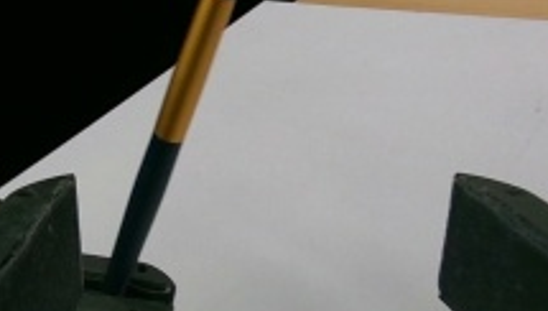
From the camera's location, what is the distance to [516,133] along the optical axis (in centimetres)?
33.2

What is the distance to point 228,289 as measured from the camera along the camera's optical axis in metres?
0.303

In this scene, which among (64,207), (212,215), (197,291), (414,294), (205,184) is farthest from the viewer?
(205,184)

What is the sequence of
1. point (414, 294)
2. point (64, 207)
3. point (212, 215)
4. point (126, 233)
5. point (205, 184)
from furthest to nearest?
point (205, 184) > point (212, 215) > point (414, 294) > point (126, 233) > point (64, 207)

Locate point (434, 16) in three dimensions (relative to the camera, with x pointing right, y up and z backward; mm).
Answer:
(131, 114, -478)

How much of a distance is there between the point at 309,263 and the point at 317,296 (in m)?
0.024

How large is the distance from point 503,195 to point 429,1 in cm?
48.0

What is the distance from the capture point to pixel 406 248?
289mm

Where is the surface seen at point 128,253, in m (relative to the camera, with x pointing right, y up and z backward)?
(-0.039, -0.026, -0.145)

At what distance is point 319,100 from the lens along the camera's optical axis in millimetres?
430

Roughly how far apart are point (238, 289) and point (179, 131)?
194mm

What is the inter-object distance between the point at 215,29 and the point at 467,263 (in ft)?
0.213

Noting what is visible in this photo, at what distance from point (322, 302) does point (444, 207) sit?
0.084 metres

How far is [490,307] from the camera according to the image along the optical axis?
95 millimetres

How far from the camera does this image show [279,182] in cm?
36.5

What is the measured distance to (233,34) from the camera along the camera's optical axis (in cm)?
59.3

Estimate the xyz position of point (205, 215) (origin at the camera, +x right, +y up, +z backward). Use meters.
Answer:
(-0.046, -0.040, -0.361)

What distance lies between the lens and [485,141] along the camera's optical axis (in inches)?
13.20

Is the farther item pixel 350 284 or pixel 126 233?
pixel 350 284

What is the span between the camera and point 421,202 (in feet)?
1.020

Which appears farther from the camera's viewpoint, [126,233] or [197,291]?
[197,291]

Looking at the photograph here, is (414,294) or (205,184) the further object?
(205,184)

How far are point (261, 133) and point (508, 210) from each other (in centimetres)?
33.2
